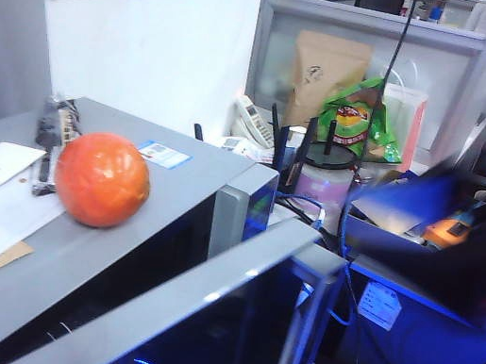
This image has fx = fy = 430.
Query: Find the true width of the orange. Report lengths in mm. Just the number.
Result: 74
